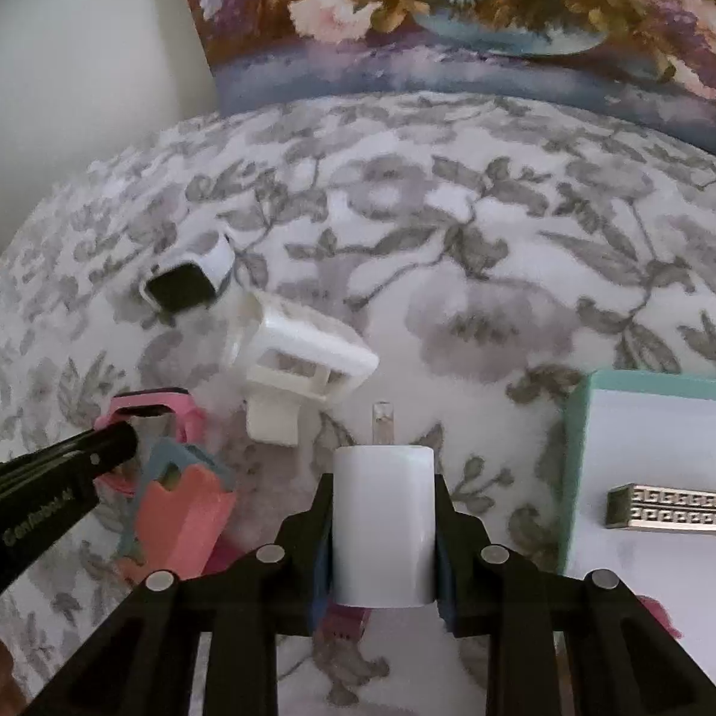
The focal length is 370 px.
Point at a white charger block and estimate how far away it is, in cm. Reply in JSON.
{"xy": [382, 529], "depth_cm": 8.4}
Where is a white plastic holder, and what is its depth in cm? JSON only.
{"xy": [332, 355], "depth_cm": 12.8}
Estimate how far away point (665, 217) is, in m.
0.166
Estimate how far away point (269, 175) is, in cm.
23.2
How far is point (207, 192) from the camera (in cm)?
24.2
